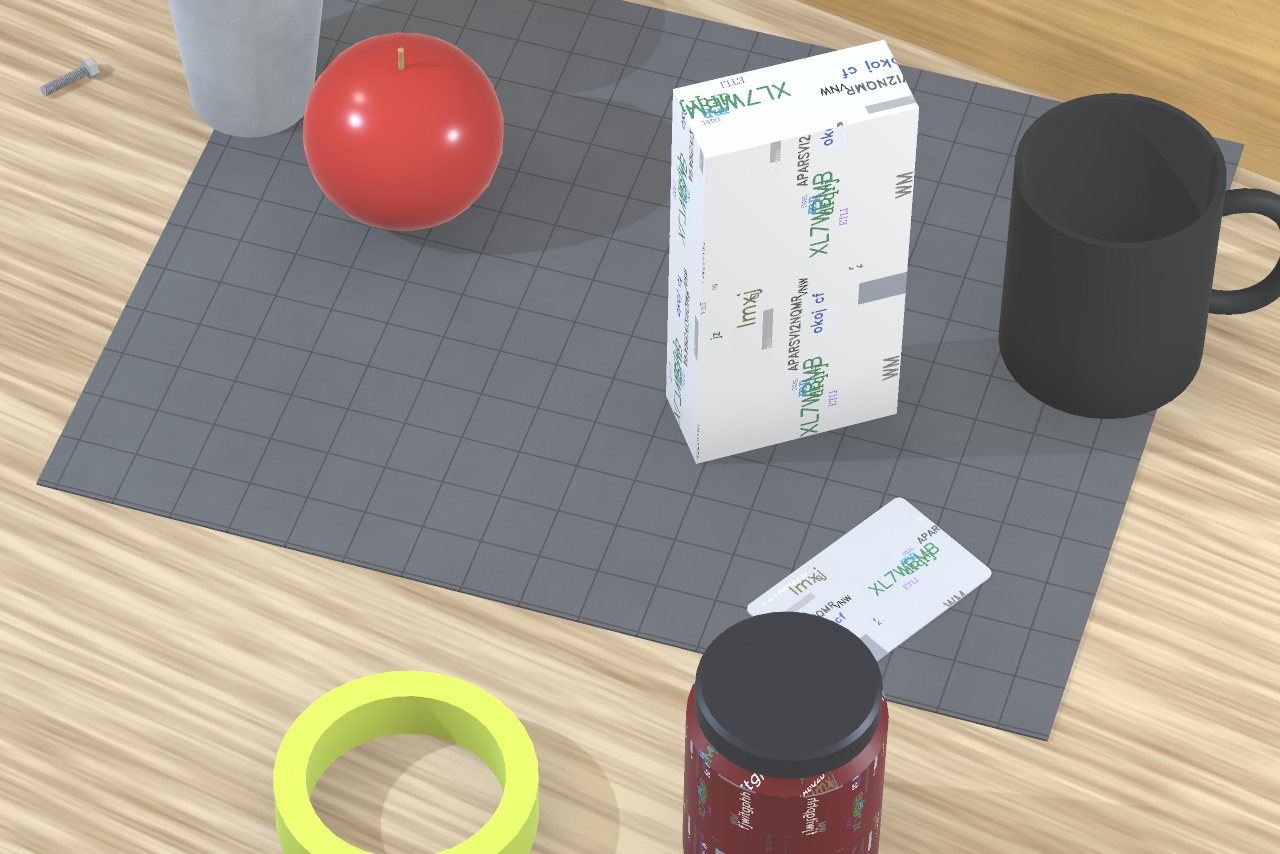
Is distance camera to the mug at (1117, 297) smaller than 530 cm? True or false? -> True.
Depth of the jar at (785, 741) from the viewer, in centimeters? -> That's 195 cm.
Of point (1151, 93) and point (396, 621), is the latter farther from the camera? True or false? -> False.
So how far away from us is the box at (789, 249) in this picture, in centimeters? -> Close to 208 cm.
